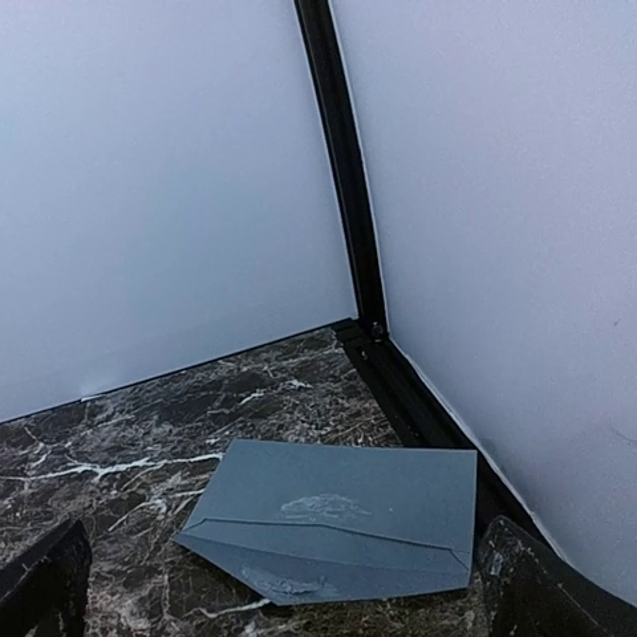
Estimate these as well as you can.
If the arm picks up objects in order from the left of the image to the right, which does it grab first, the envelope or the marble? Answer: the marble
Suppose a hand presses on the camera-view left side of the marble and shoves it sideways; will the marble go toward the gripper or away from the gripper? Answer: toward the gripper
